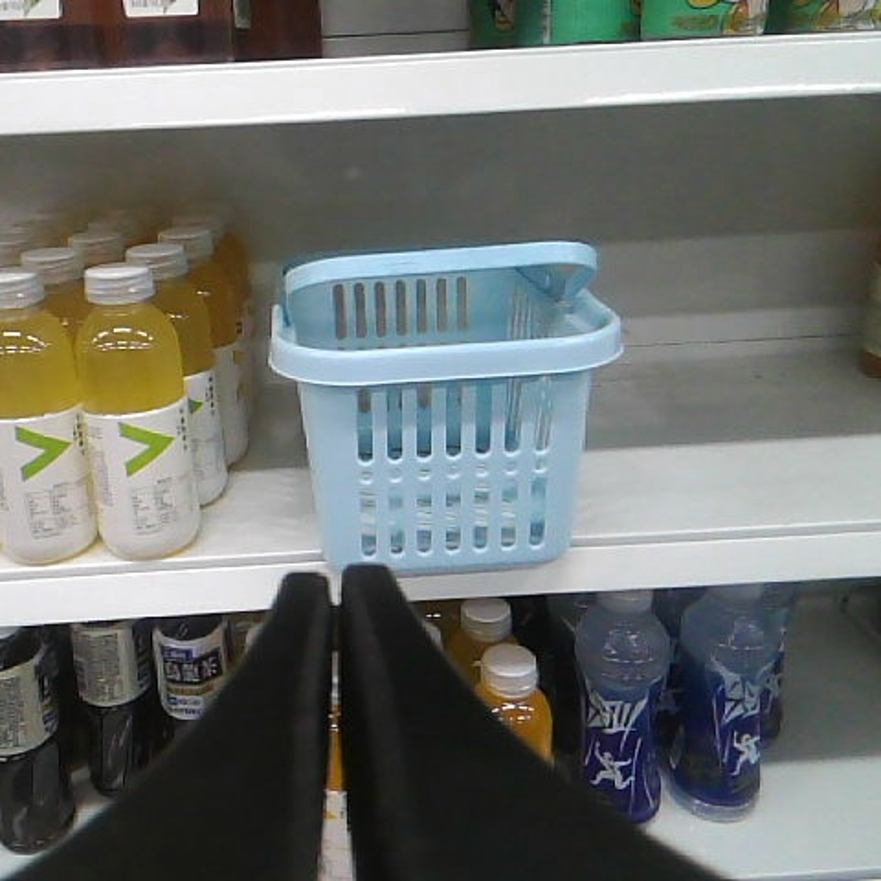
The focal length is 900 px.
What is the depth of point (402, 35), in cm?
77.6
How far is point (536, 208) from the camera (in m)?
0.848
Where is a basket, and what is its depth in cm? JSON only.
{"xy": [439, 366], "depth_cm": 47.2}
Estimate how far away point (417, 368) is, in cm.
47.2
